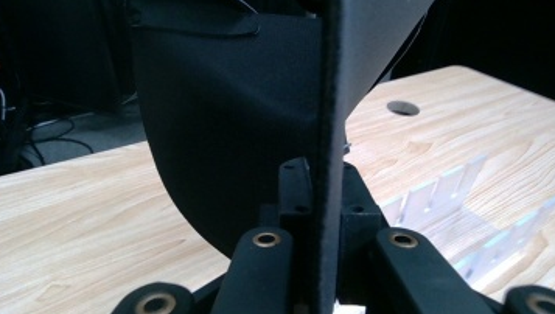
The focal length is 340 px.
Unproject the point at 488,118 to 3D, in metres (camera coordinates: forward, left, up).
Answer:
(0.495, -0.313, 0.056)

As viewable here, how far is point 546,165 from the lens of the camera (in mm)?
406

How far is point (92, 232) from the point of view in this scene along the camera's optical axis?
302mm

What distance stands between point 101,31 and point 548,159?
1.366 metres

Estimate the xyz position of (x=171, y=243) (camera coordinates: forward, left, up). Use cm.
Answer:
(29.5, 9.3, -7.6)

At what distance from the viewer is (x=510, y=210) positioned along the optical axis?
0.340m

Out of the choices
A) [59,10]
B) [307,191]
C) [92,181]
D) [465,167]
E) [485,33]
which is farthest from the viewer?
[59,10]

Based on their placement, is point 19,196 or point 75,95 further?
point 75,95

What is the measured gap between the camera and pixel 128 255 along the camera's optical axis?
28.3 cm

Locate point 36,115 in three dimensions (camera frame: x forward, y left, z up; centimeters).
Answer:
(156.3, 111.1, 19.0)

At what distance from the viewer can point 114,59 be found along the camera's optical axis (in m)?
1.353

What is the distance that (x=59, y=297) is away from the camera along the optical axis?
25.0 cm

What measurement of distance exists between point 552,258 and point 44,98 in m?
1.797

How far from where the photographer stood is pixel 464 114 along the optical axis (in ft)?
1.658

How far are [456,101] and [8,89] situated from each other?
65.62 inches

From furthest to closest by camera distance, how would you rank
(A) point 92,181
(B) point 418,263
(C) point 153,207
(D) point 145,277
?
(A) point 92,181, (C) point 153,207, (D) point 145,277, (B) point 418,263

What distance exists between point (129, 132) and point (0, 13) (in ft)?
2.036

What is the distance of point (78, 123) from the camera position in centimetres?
155.8

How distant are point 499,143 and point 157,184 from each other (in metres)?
0.432

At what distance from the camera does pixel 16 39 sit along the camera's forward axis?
1353 mm

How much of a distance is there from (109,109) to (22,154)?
0.367 meters

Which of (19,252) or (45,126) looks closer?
(19,252)

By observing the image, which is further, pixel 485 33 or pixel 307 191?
pixel 485 33
